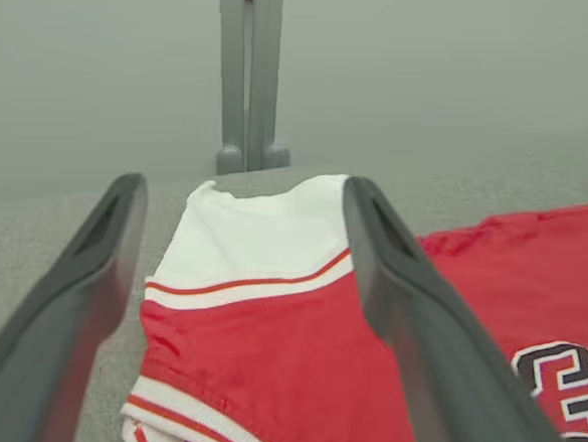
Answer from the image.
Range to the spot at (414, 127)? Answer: About 79.1 centimeters
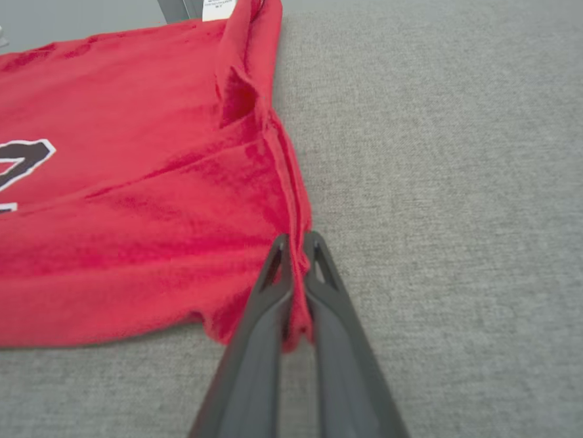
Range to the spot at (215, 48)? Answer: About 20.8 centimeters
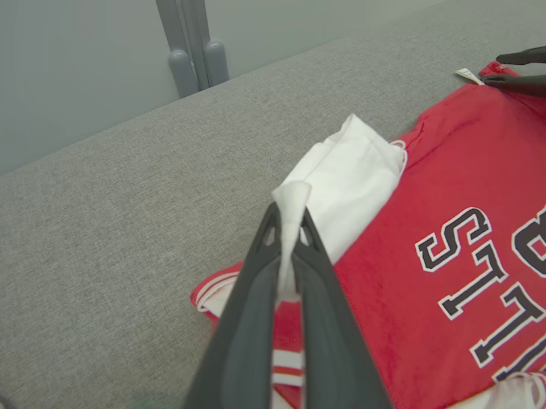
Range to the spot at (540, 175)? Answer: About 23.7 centimeters
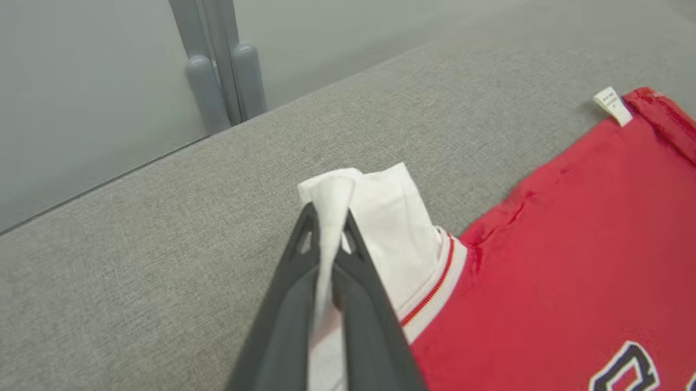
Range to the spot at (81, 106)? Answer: About 38.4 centimeters
